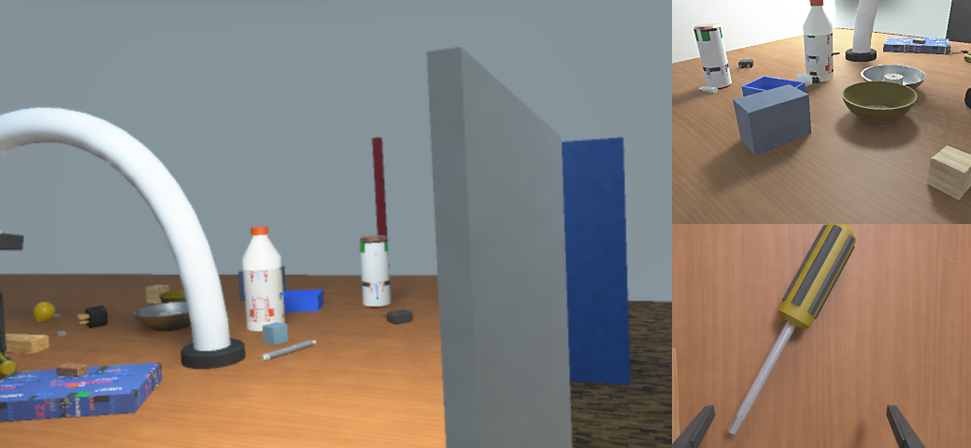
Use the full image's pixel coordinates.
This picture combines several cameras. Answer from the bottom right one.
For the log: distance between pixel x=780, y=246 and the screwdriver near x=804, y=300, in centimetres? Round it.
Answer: Looks like 5 centimeters.
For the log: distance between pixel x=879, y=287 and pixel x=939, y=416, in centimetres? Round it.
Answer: Looks like 10 centimeters.
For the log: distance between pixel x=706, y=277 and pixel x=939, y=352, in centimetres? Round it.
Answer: Looks like 17 centimeters.
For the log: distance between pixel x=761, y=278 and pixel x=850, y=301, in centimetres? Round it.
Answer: Looks like 6 centimeters.
